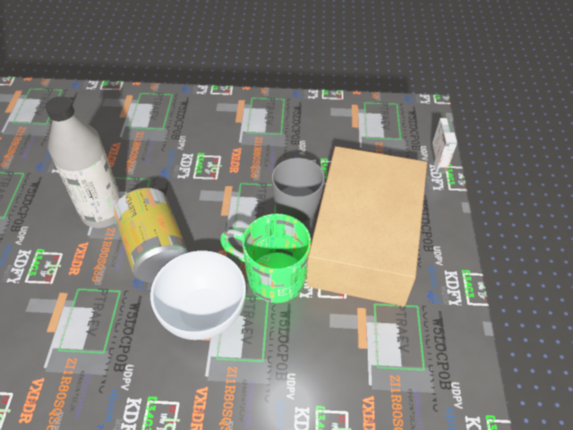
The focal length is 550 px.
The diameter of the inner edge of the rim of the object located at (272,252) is 0.08 meters.
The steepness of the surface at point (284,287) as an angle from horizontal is 88 deg.
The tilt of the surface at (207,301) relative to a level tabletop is 0 deg.
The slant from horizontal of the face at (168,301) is 46 deg.
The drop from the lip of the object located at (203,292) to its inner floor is 0.05 meters.
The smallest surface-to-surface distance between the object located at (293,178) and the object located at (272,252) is 0.05 meters.
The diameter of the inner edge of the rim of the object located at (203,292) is 0.11 meters.
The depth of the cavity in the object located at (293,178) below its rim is 0.05 meters.
